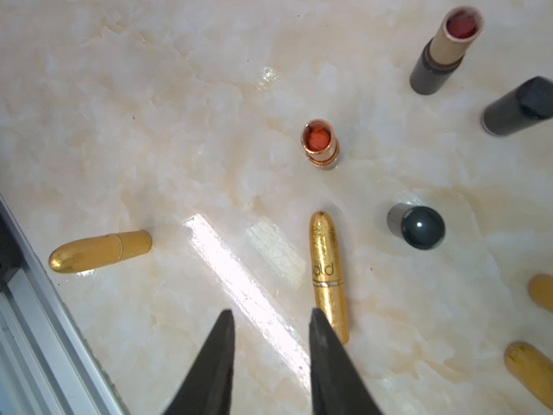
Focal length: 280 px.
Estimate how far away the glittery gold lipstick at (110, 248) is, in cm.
18.4
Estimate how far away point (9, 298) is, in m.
0.261
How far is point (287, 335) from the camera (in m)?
0.192
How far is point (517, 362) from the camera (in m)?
0.152
